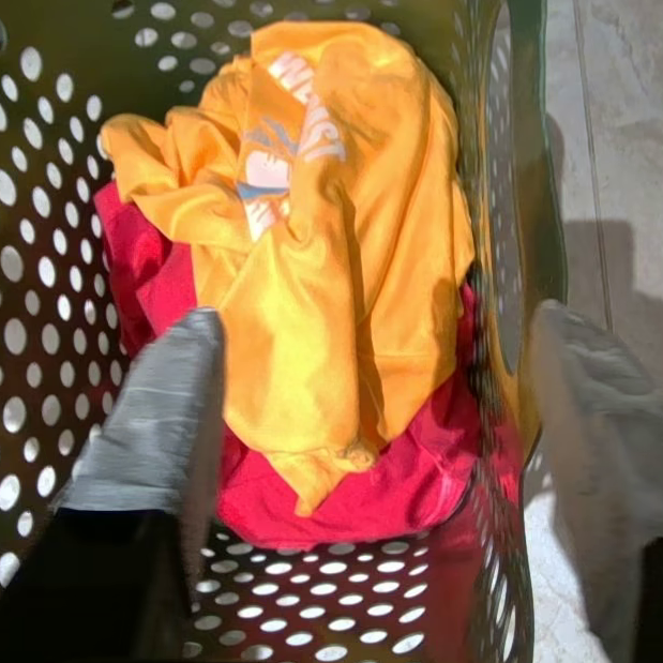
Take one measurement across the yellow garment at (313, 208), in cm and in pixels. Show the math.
Actual size ≈ 24.8 cm
Edge pixels: (242, 57), (412, 418)
Apparent size = √((412 − 242)² + (418 − 57)²) = 399 px
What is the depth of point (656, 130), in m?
0.490
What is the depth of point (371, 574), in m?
0.427
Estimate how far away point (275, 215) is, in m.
0.366
